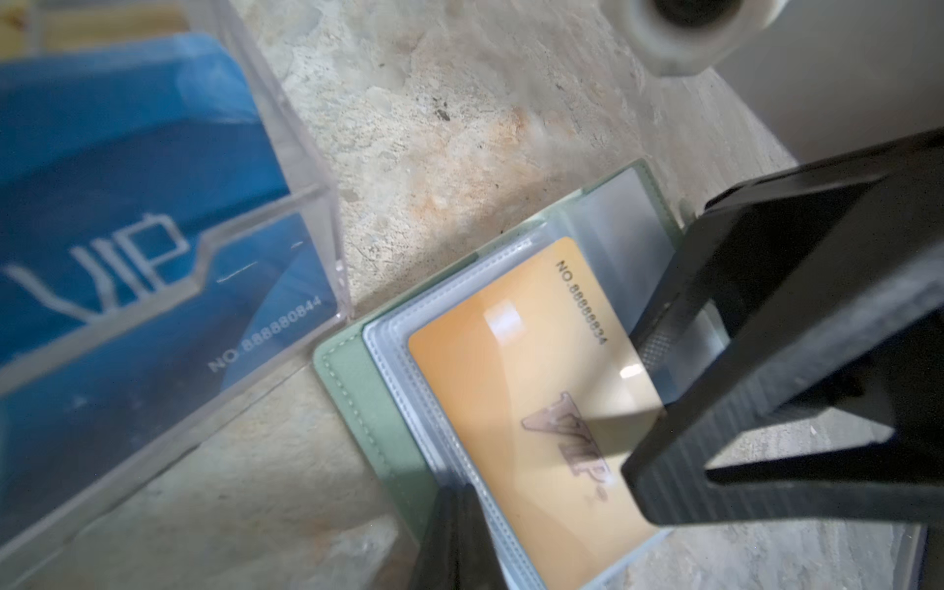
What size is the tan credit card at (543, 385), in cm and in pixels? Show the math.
True span ≈ 7.8 cm
Edge pixels: (486, 286), (636, 547)
Span in pixels = √((636 − 486)² + (547 − 286)²) = 301 px
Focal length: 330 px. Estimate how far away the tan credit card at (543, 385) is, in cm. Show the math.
Distance from the camera = focal length × true span ÷ span in pixels = 330 × 7.8 ÷ 301 = 8.6 cm
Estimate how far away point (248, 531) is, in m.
0.08
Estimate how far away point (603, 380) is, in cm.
9.1
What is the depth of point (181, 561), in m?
0.07
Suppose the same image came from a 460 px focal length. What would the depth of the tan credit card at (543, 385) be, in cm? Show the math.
Distance from the camera = focal length × true span ÷ span in pixels = 460 × 7.8 ÷ 301 = 11.9 cm
